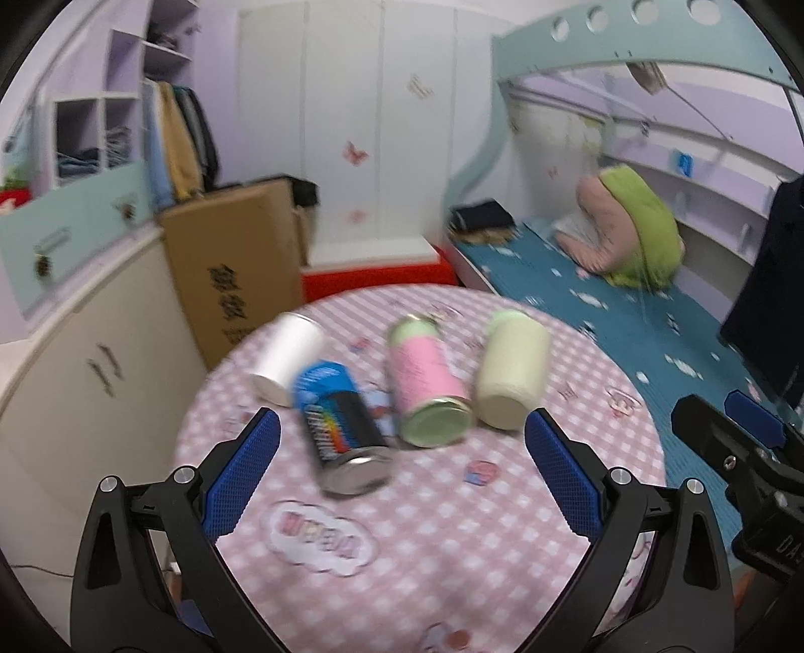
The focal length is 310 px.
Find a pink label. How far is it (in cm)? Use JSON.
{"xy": [420, 365], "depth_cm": 28.3}
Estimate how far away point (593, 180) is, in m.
1.293
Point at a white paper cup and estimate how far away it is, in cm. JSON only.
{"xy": [294, 347], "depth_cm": 32.0}
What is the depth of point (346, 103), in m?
1.276
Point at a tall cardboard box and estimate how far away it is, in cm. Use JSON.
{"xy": [230, 243], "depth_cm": 88.5}
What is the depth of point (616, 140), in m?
1.447
